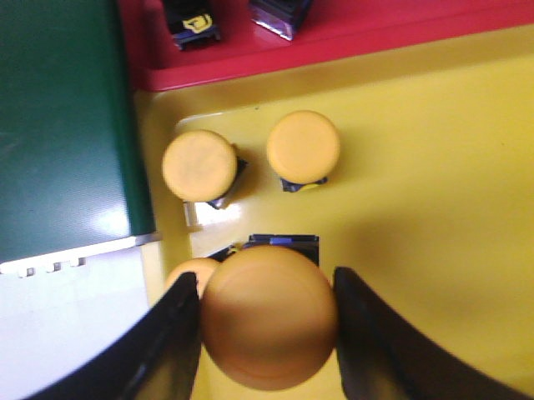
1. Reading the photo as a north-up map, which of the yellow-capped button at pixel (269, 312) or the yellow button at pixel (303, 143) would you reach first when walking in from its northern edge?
the yellow button
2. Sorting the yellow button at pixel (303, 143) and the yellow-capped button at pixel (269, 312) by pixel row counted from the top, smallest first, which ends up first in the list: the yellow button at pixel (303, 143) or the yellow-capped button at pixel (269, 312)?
the yellow button
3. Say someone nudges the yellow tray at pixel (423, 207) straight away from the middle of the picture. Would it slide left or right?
right
